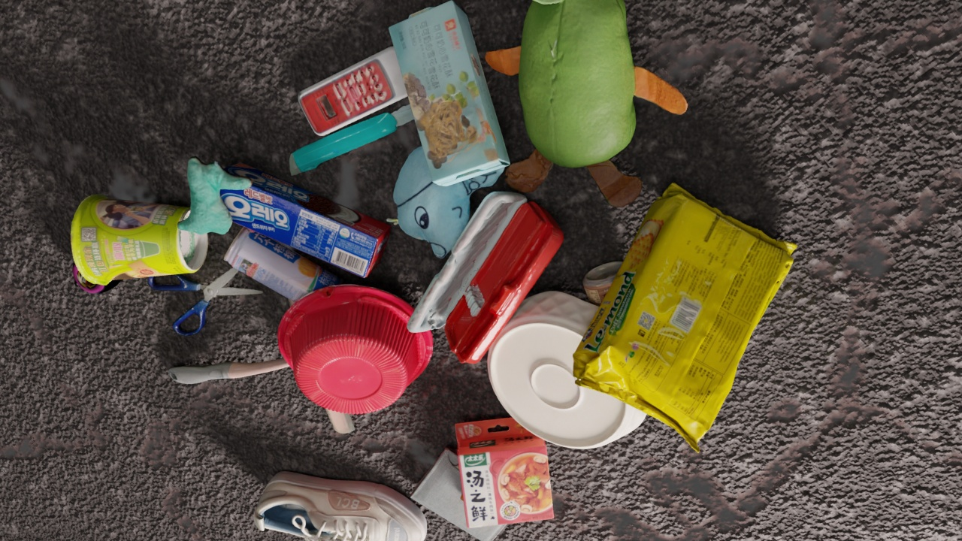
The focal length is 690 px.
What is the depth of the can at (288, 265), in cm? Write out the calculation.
Edge pixels: (241, 228), (335, 284)
Physical size ≈ 13.2 cm
Size in the image = √((335 - 241)² + (284 - 228)²) = 109 px
Depth = focal length · physical size / size in the image = 690 · 13.2 / 109 = 83.6 cm
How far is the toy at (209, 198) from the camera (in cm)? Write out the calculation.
Edge pixels: (216, 161), (202, 234)
Physical size ≈ 8.4 cm
Size in the image = √((216 - 202)² + (234 - 161)²) = 74 px
Depth = focal length · physical size / size in the image = 690 · 8.4 / 74 = 78.3 cm
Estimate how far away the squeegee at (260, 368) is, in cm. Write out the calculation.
Edge pixels: (166, 370), (354, 429)
Physical size ≈ 26.4 cm
Size in the image = √((354 - 166)² + (429 - 370)²) = 197 px
Depth = focal length · physical size / size in the image = 690 · 26.4 / 197 = 92.5 cm
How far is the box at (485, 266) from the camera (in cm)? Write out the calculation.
Edge pixels: (542, 207), (450, 350)
Physical size ≈ 19.1 cm
Size in the image = √((542 - 450)² + (350 - 207)²) = 170 px
Depth = focal length · physical size / size in the image = 690 · 19.1 / 170 = 77.5 cm
